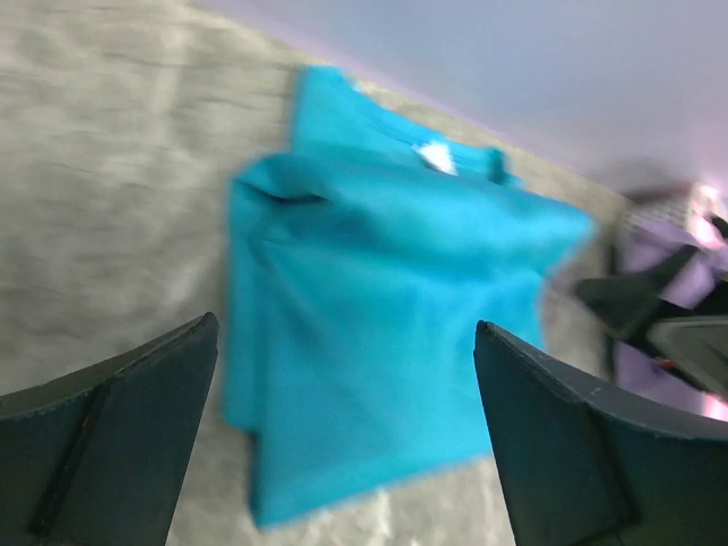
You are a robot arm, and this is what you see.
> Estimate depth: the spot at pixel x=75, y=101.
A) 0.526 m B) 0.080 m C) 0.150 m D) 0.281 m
C
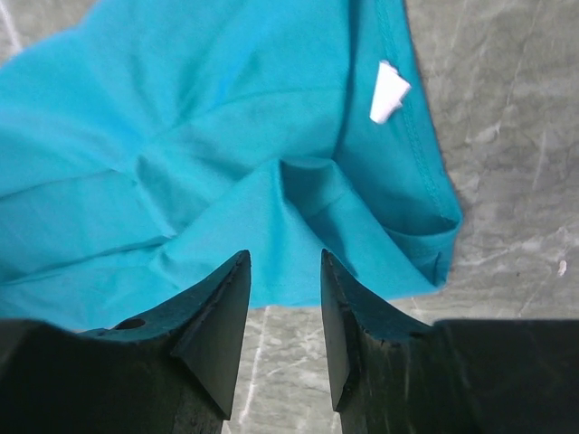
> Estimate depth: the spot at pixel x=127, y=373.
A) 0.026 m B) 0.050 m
B
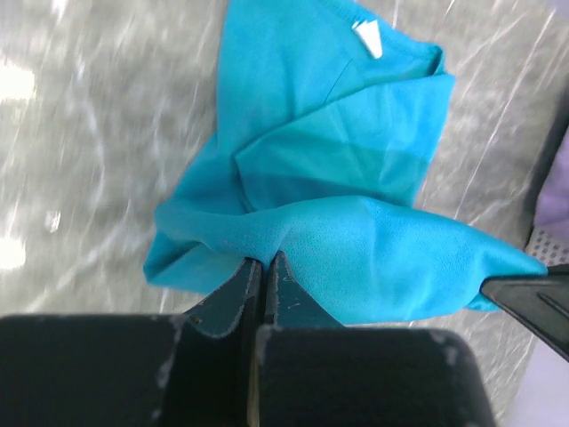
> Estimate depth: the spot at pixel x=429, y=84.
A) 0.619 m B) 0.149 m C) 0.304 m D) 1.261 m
C
